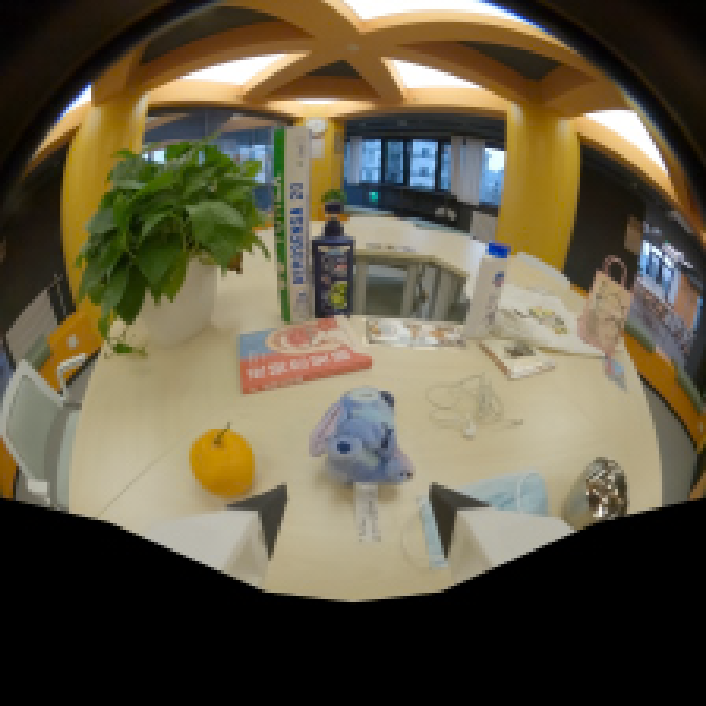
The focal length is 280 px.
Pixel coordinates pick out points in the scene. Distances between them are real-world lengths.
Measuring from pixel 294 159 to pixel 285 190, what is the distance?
6.0 cm

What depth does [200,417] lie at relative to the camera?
345 mm

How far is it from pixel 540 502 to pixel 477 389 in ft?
0.729

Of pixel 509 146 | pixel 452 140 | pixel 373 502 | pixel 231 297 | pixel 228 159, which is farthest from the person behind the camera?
pixel 452 140

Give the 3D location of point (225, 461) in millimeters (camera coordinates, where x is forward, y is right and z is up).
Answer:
(239, -127, -106)

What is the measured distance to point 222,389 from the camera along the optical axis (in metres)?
0.396

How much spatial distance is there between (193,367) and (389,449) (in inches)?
14.50

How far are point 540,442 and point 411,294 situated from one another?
92.2 cm

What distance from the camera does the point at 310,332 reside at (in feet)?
1.644

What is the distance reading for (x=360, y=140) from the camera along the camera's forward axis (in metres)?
4.534

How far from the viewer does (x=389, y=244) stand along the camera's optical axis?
1.095 metres

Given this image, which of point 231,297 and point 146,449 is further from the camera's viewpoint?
point 231,297

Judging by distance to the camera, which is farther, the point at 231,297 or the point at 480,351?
the point at 231,297

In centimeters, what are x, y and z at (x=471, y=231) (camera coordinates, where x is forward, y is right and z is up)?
(425.5, 211.0, 220.8)

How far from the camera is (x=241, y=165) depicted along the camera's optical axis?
0.345m

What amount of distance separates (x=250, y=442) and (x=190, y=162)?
15.73 inches

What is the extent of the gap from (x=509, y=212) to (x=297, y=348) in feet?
9.496

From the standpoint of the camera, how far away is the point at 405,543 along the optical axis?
230 millimetres

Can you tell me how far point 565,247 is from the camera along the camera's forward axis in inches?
79.65

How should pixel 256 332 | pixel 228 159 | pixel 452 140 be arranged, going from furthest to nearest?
pixel 452 140 > pixel 256 332 > pixel 228 159

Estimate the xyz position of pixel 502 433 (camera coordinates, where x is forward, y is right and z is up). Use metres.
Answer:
(0.346, 0.216, -0.114)

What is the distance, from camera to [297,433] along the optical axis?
1.122ft

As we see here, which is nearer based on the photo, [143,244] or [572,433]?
[143,244]
